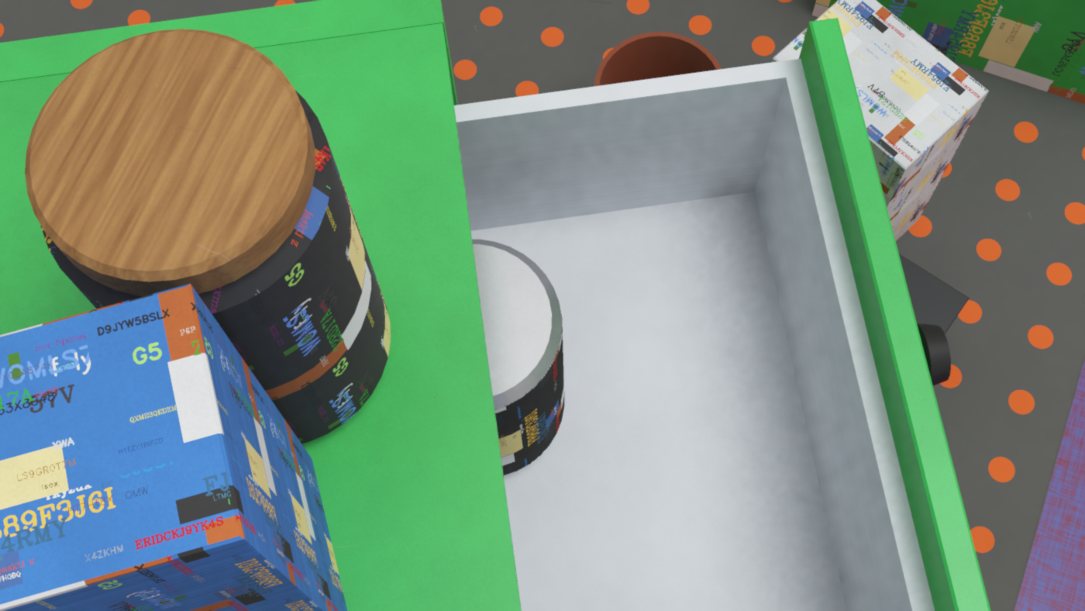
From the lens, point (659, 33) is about 0.82 metres away.
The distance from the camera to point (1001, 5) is 0.84 metres.
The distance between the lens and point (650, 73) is 0.85 metres.
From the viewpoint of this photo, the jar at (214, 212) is 0.34 metres away.
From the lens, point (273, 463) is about 0.38 metres away.
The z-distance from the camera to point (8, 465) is 0.31 metres.
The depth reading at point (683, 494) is 0.63 metres.
